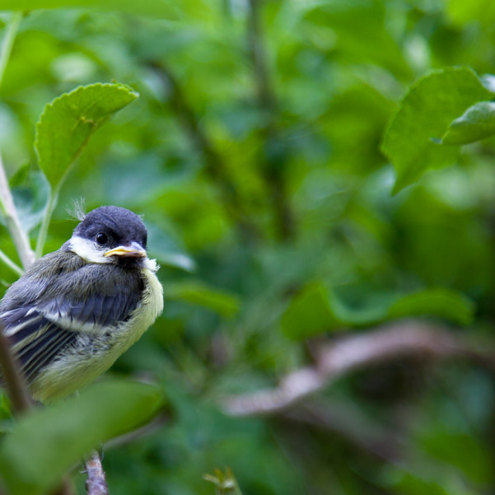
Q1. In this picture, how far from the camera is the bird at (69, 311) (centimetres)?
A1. 36.9 cm.

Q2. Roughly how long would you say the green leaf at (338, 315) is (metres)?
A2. 0.081 m.

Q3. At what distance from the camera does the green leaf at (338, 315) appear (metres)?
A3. 0.471 m.

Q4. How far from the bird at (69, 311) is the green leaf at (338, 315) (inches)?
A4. 5.8 in.

